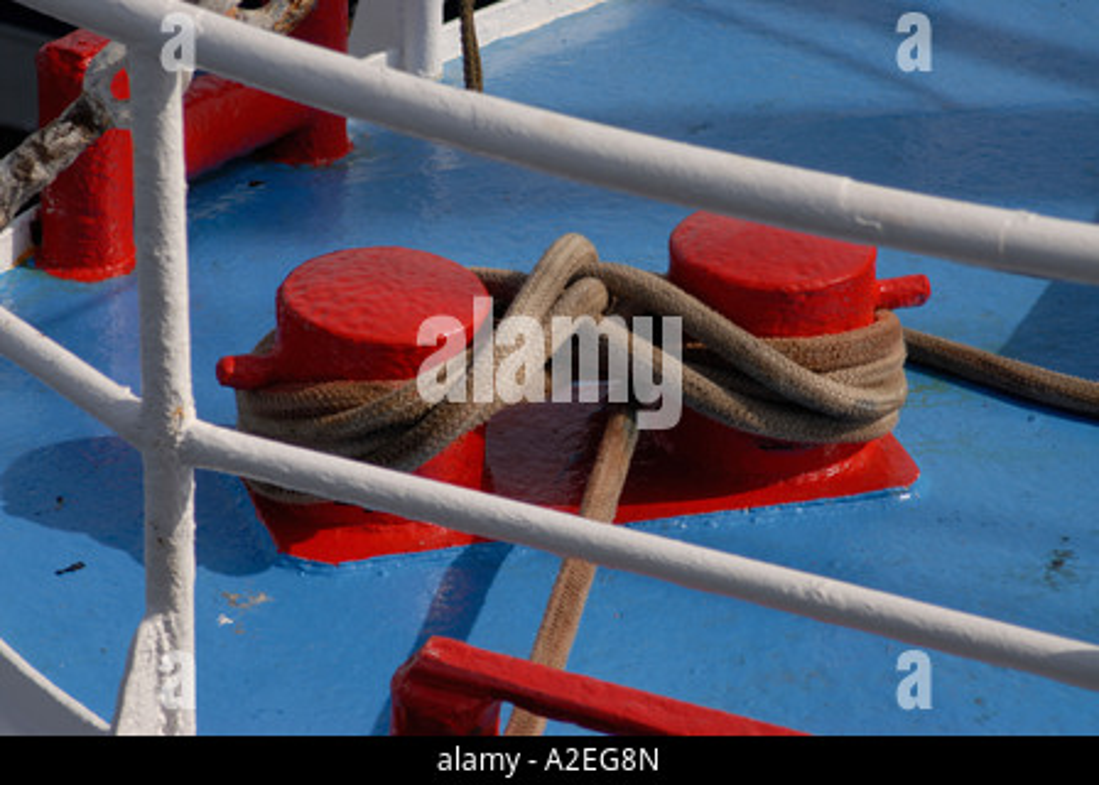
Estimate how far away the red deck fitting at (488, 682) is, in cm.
329.4
